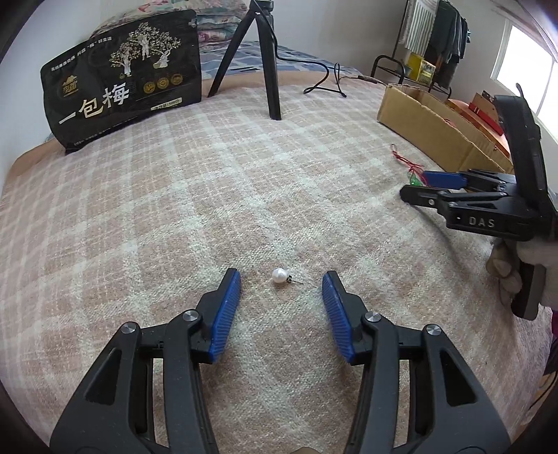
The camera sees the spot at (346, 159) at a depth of 7.9in.
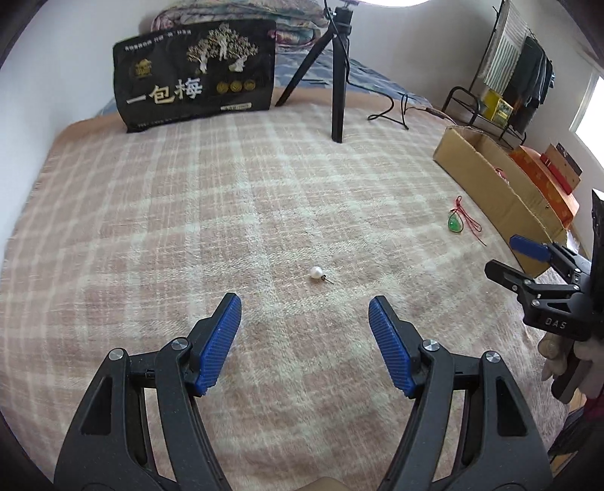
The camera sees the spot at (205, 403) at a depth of 3.9in.
